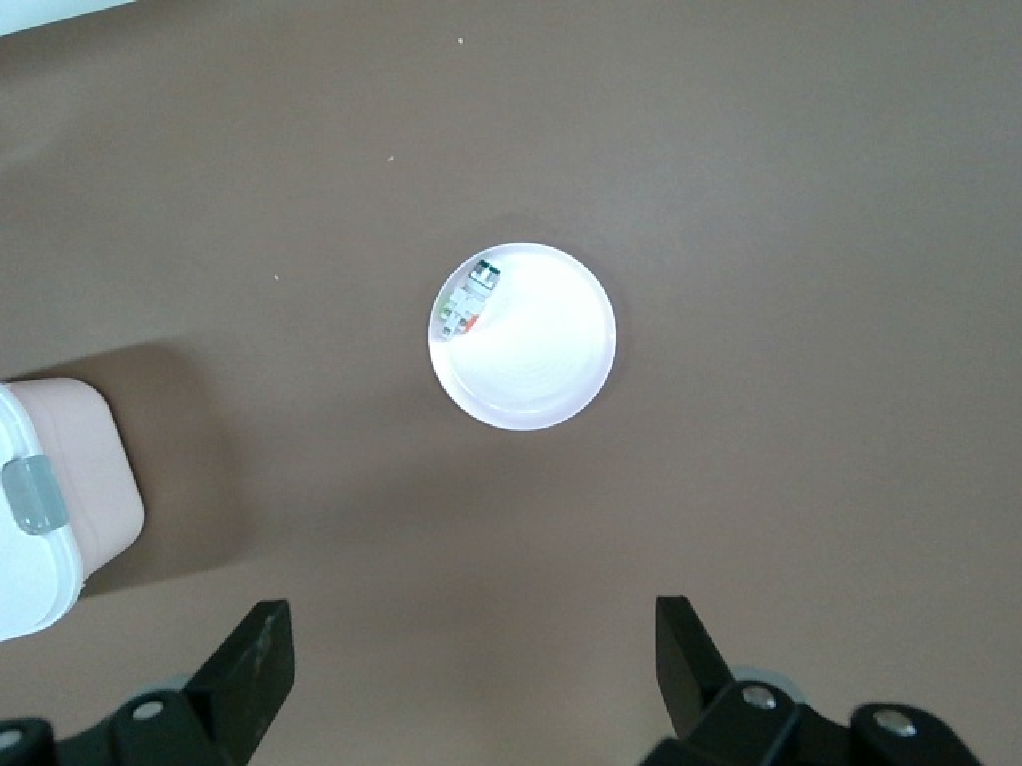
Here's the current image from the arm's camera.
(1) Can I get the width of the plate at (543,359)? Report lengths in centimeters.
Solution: 18.5 cm
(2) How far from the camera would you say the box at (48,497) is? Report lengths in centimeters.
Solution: 51.8 cm
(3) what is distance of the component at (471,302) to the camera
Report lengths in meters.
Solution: 0.587 m
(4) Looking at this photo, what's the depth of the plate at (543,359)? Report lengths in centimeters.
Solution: 62.0 cm
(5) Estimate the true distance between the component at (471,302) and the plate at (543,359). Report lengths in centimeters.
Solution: 9.4 cm
